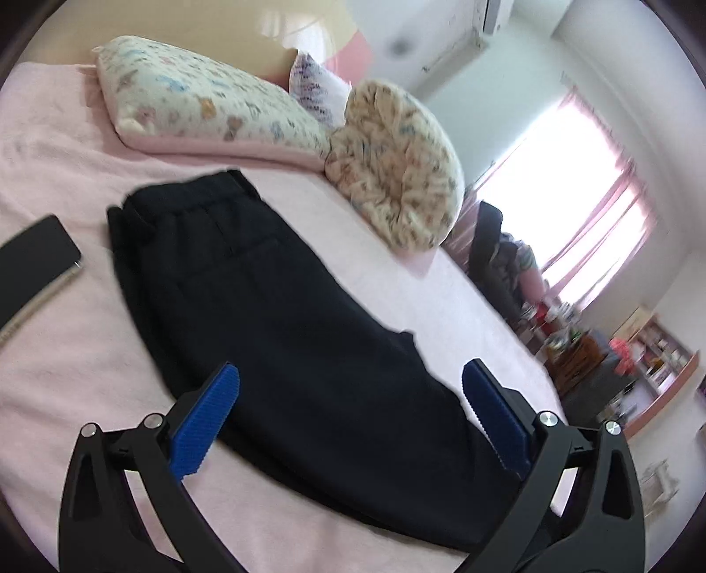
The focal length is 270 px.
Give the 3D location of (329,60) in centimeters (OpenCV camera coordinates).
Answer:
(-8.9, -97.7, 85.3)

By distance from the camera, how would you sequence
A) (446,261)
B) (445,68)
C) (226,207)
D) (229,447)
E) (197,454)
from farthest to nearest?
1. (445,68)
2. (446,261)
3. (226,207)
4. (229,447)
5. (197,454)

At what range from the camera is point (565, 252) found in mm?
1956

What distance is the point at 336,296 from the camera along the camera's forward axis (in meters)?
0.297

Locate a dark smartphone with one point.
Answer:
[32, 264]

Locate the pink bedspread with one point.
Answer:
(66, 334)

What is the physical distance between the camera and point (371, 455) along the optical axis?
0.203m

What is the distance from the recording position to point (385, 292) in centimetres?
49.2

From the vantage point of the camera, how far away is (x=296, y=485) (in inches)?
5.80

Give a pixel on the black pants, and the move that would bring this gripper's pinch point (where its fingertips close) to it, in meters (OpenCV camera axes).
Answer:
(282, 318), offset (-0.060, -0.009, 0.103)

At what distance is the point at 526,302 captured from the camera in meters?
1.721

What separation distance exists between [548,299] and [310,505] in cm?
284.3

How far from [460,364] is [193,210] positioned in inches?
21.30

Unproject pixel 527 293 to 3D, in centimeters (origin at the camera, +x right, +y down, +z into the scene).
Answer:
(127.9, 3.0, 168.1)

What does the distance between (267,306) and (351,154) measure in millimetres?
619

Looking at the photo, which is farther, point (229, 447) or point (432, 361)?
point (432, 361)

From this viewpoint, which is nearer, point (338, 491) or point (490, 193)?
point (338, 491)

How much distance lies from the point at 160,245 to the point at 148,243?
0.016 meters

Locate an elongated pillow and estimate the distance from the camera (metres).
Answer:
(212, 110), 0.287 metres

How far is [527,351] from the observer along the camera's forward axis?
124.7cm

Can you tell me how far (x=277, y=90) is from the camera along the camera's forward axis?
0.648 metres

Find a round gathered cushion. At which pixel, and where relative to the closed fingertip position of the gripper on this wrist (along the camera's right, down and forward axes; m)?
(397, 176), offset (0.128, -0.347, 0.568)
